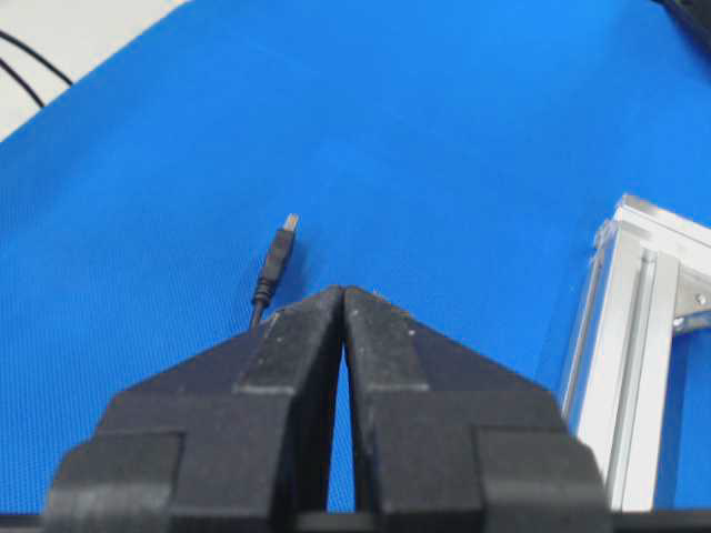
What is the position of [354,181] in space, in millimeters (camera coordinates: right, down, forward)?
(2, -44, 330)

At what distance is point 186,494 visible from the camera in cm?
6.4

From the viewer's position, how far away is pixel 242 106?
0.342 m

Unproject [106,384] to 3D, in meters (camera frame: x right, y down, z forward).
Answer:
(-0.083, 0.037, 0.244)

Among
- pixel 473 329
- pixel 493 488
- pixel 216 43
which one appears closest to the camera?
pixel 493 488

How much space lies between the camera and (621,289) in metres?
0.295

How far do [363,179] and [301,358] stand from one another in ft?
0.797

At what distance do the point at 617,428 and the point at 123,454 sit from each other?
23.3cm

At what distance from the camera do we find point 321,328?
11.4 cm

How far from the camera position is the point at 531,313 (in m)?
0.307

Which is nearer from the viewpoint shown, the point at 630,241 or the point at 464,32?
the point at 630,241

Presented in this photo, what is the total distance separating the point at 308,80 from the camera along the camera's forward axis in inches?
14.20

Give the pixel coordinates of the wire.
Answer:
(278, 263)

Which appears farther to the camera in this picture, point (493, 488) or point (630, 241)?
point (630, 241)

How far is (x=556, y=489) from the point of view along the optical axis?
0.212 feet

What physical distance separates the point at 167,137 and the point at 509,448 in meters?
0.282

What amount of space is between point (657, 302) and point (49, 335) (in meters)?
0.235

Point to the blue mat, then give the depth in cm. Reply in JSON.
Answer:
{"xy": [468, 123], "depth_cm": 36.7}

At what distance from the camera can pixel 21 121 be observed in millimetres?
320
